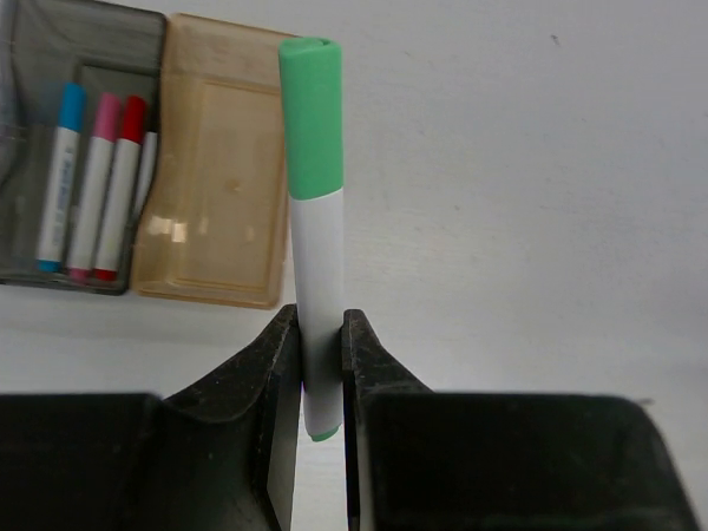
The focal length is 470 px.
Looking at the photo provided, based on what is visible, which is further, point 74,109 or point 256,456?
point 74,109

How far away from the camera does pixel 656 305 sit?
382mm

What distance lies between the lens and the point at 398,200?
1.130 feet

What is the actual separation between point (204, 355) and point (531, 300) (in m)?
0.246

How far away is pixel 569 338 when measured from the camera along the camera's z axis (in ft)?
1.199

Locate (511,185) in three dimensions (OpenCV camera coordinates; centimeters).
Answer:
(12.2, -6.2, 36.2)

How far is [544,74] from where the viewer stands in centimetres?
37.3

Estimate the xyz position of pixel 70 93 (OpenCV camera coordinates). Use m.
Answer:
(-0.183, -0.111, 0.291)

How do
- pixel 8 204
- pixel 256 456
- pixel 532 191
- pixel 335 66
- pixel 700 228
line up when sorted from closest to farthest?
pixel 256 456 → pixel 335 66 → pixel 8 204 → pixel 532 191 → pixel 700 228

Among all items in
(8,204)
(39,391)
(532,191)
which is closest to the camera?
(8,204)

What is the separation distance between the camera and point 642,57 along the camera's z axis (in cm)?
39.2

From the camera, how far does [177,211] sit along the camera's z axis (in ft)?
1.023

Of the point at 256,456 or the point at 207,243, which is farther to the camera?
the point at 207,243

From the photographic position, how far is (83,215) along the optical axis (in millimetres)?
289

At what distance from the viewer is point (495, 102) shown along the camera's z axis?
1.192ft

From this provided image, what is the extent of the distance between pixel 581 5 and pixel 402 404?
453 millimetres

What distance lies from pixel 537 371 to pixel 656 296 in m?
0.123

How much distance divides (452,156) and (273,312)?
0.583 ft

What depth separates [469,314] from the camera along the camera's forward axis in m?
0.351

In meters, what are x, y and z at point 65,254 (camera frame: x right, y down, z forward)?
(-0.185, -0.007, 0.290)

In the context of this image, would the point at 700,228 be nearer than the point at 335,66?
No

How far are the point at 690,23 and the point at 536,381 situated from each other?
1.101 ft

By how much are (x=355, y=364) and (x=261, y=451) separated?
0.098 feet
